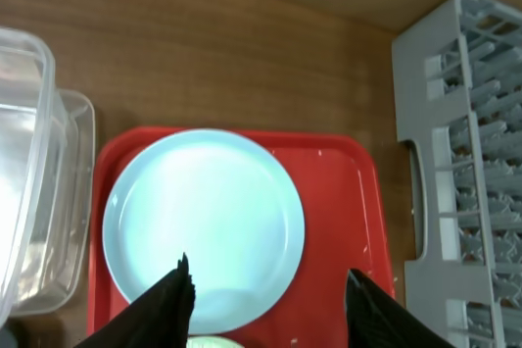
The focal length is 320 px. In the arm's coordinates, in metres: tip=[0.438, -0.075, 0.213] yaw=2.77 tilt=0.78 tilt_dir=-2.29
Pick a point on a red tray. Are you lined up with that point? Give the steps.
Red tray: at (342, 211)
Where the gripper would land if it went straight down: (190, 267)
Gap right in the picture ≈ 0.166 m
Gap up in the picture ≈ 0.061 m
Picture right, in the arm's axes = (cos(yaw), sin(yaw)) = (cos(2.77), sin(2.77)) = (-0.932, 0.363)
Picture up, in the arm's axes = (-sin(yaw), cos(yaw)) = (-0.363, -0.932)
Move = gap right × picture right + gap up × picture up = 0.166 × (-0.932, 0.363) + 0.061 × (-0.363, -0.932) = (-0.177, 0.003) m
Goal = tip + move = (0.438, -0.075) + (-0.177, 0.003) = (0.261, -0.072) m
Length of the move = √((-0.177)² + 0.003²) = 0.177 m
Lined up (within 0.02 m)? 0.177 ≥ 0.02, so no
